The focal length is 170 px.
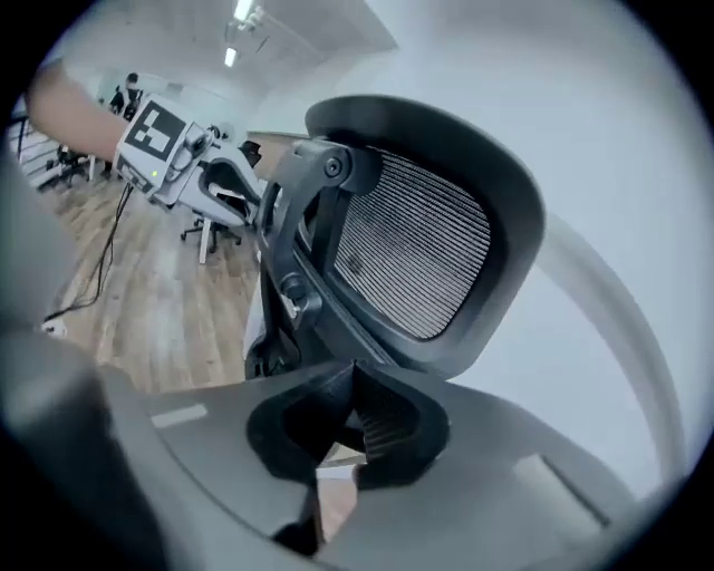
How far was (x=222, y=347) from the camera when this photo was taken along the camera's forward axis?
34.39 inches

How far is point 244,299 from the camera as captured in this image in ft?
4.152

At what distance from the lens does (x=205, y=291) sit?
1081 mm

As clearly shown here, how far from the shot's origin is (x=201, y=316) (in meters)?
0.922

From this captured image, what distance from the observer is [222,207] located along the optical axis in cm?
17.1

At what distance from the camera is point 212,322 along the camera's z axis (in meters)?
0.948
